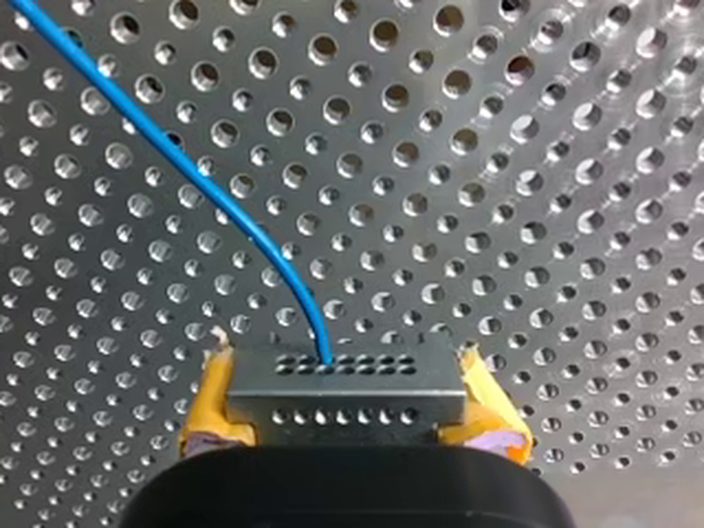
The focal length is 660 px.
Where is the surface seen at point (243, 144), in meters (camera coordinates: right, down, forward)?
(-0.038, -0.042, 0.233)

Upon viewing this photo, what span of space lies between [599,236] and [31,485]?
0.971ft

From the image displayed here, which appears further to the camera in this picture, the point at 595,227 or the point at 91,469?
the point at 91,469

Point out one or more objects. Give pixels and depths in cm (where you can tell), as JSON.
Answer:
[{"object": "grey connector", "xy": [339, 388], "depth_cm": 12.2}, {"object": "blue cable", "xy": [185, 166]}]

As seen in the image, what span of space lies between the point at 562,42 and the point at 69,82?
162mm

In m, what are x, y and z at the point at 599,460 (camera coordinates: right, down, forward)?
(0.115, 0.091, 0.309)

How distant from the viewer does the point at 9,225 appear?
25.3cm

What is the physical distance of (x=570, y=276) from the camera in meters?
0.26

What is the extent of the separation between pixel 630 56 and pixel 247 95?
12.4 cm

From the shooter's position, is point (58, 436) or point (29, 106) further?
point (58, 436)

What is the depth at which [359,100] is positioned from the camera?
22.3 cm

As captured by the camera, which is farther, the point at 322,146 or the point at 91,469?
the point at 91,469

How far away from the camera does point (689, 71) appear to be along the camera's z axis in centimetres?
21.6

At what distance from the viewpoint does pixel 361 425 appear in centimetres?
12.3

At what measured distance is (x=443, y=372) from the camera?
0.13m

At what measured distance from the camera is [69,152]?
237mm

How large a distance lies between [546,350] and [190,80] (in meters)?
0.18

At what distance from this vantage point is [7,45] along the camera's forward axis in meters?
0.22
